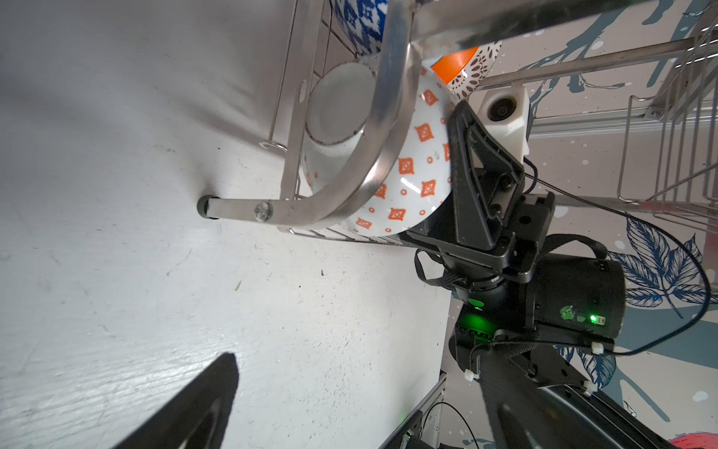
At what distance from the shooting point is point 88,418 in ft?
0.470

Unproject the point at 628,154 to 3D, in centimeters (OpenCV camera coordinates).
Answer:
(66.7, -14.9, 62.1)

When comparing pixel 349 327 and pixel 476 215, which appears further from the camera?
pixel 349 327

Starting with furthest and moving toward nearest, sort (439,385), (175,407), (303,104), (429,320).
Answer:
(439,385) → (429,320) → (303,104) → (175,407)

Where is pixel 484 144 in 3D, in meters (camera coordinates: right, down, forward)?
(0.074, -0.041, 0.148)

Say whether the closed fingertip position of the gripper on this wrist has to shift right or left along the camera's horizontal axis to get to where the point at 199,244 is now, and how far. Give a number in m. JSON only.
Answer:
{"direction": "left", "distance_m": 0.113}

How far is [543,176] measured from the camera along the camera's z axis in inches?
28.27

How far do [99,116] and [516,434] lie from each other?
8.89 inches

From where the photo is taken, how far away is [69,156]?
5.01 inches

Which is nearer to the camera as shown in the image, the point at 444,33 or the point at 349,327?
the point at 444,33

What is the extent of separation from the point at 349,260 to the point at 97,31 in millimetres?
270

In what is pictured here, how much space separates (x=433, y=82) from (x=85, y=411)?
25.5 cm

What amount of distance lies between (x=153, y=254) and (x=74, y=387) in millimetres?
73

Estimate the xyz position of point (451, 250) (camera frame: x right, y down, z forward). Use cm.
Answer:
(6.5, 2.1, 17.8)

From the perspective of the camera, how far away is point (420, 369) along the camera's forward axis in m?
0.591

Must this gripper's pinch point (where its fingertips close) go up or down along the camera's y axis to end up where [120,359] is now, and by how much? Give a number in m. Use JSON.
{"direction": "down", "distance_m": 0.028}

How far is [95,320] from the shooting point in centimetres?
14.1

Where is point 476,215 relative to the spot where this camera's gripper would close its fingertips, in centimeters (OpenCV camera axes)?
(7.0, -5.3, 5.3)

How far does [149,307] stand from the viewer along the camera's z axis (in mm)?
160

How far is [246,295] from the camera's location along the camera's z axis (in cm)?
21.4

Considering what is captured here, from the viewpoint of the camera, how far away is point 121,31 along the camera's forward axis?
137 millimetres

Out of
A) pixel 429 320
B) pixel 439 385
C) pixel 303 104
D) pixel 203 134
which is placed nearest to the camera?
pixel 303 104

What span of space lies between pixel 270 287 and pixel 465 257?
0.556 feet

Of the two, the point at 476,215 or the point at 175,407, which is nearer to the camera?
the point at 175,407

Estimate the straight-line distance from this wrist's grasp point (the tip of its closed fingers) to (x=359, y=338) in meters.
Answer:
0.293

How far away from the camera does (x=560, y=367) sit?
253 millimetres

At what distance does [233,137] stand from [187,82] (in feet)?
0.132
